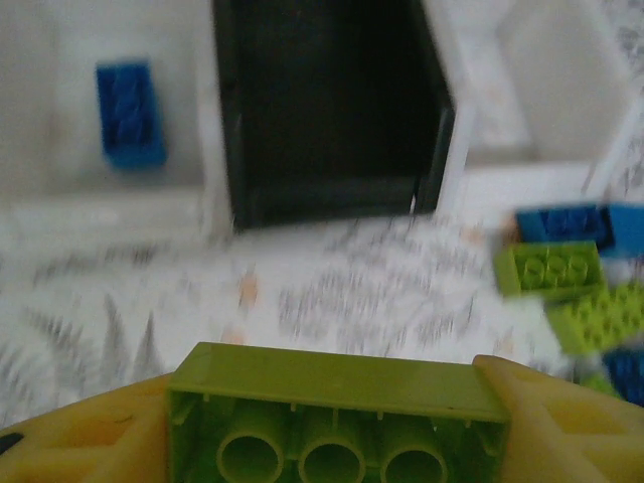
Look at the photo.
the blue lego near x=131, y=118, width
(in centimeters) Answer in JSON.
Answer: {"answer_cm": 3.3}
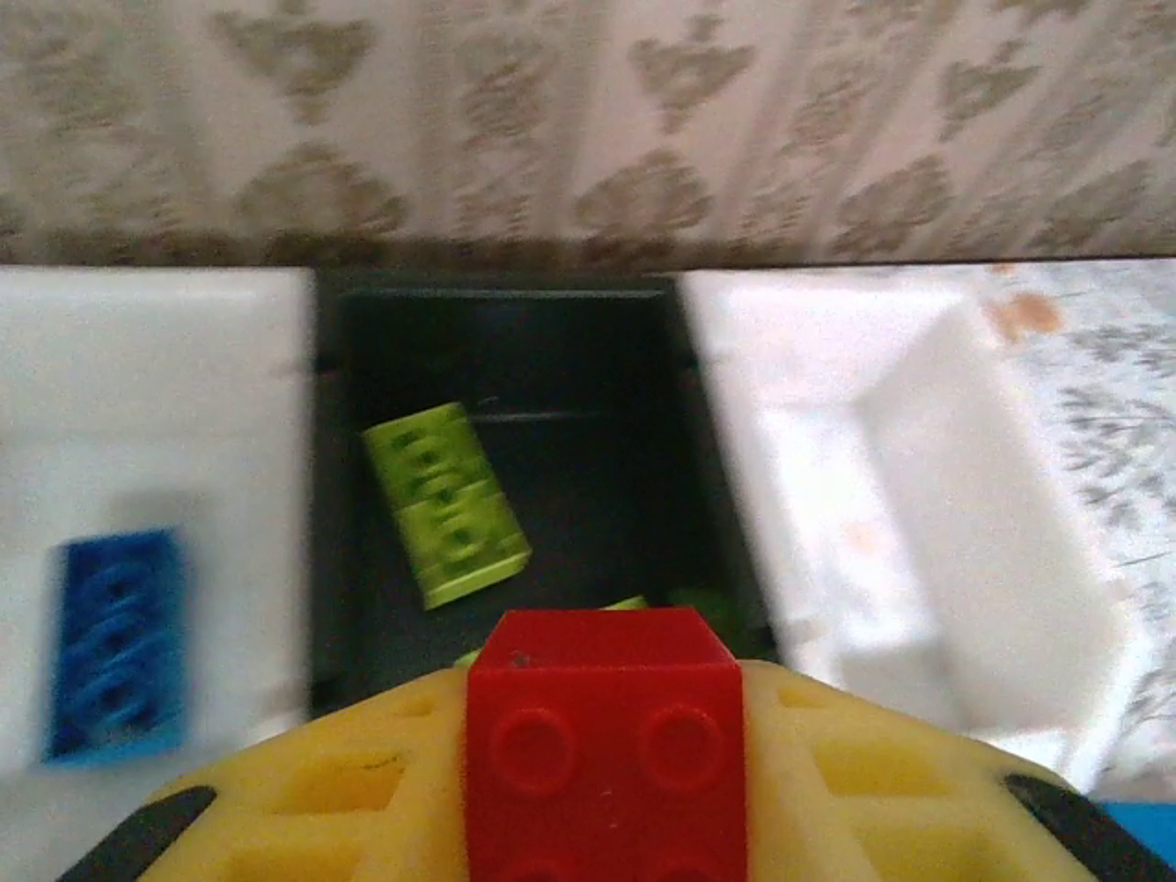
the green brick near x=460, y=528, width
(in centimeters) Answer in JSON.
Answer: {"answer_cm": 3.6}
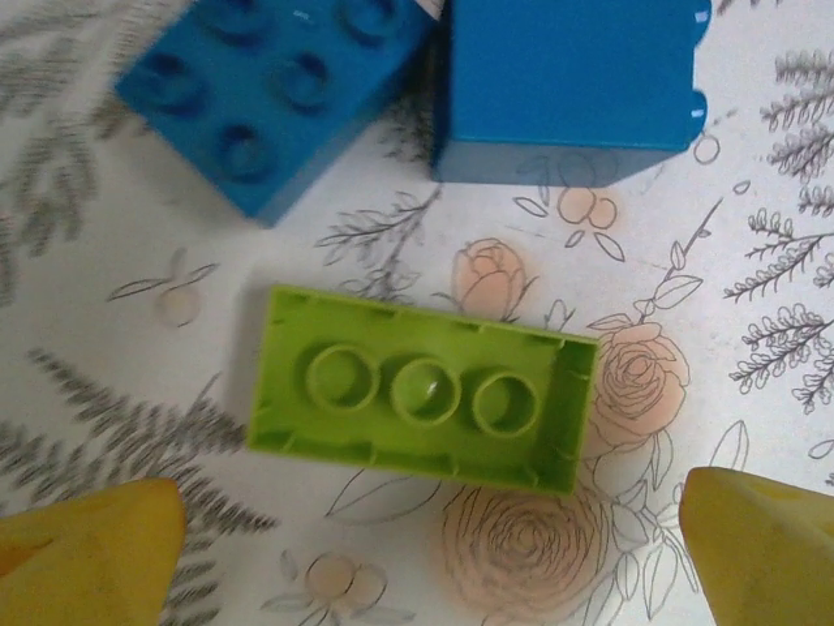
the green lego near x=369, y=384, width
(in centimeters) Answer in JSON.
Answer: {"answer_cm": 3.2}
